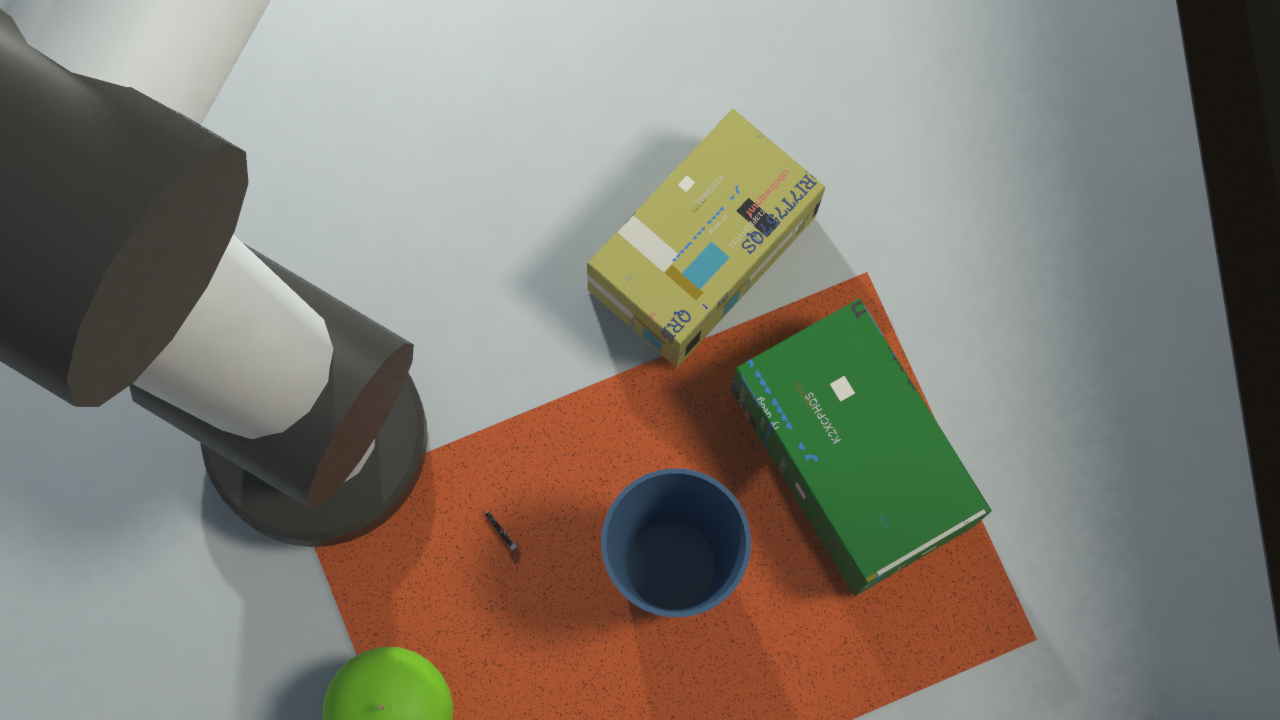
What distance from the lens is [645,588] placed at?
134.7 centimetres

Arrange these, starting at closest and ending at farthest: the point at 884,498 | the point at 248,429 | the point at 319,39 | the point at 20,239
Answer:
1. the point at 20,239
2. the point at 248,429
3. the point at 884,498
4. the point at 319,39

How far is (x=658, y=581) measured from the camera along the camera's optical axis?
53.07 inches

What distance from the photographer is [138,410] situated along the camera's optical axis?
137.2 centimetres

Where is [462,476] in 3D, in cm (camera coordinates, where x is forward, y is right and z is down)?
(136.5, -11.2, 7.3)

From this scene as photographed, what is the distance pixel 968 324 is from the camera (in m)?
1.394

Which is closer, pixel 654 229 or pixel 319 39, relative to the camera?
pixel 654 229

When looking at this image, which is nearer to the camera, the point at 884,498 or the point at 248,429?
the point at 248,429

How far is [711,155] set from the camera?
4.414 feet

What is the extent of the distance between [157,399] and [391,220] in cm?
29.0

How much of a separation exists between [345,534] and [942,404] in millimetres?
386

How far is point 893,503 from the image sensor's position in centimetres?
129.9

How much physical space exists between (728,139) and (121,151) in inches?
26.93

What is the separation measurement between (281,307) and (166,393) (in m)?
0.072

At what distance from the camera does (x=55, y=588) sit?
1.346 m

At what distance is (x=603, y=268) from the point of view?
52.27 inches

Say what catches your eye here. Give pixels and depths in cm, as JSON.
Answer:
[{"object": "bolt", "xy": [502, 532], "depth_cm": 135.3}]

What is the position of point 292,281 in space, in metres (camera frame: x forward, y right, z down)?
(1.165, -0.187, -0.042)
